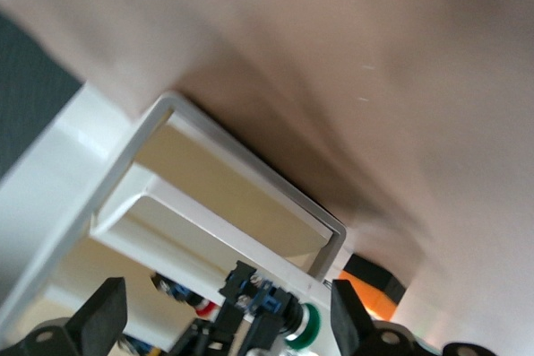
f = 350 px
How far do I need to slide sideways to line up with the drawer @ column 256, row 171?
Close to 1.7cm right.
gripper cam: up or down to line up with the drawer @ column 256, row 171?
Direction: up.
Could you estimate how far the drawer @ column 256, row 171 is from the camera?
That's 39.0cm.
